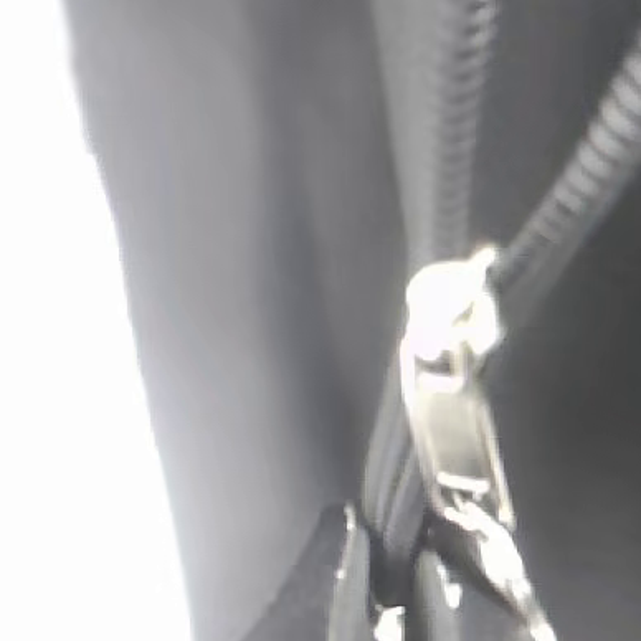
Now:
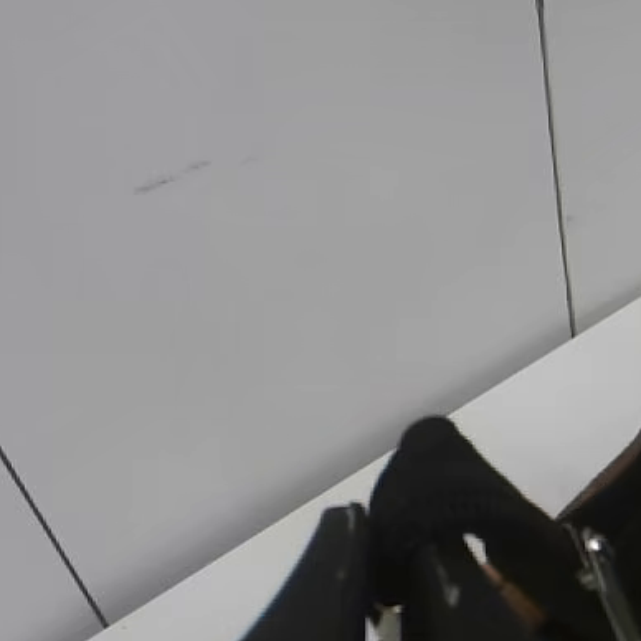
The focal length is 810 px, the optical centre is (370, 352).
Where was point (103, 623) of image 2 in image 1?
out of view
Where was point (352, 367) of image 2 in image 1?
out of view
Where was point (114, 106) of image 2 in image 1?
out of view
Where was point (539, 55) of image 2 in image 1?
out of view
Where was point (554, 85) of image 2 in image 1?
out of view
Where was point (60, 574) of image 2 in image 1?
out of view
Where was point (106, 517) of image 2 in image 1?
out of view
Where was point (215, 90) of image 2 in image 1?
out of view
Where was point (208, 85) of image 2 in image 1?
out of view
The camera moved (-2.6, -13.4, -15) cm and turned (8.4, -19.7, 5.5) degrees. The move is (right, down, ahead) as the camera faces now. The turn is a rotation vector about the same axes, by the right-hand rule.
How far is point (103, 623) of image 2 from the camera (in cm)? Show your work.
Same point in image 1: out of view, so can't triangulate
Depth by eye ~ 49.5 cm
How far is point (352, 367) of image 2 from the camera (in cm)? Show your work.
Same point in image 1: out of view, so can't triangulate
Depth by eye ~ 53.1 cm
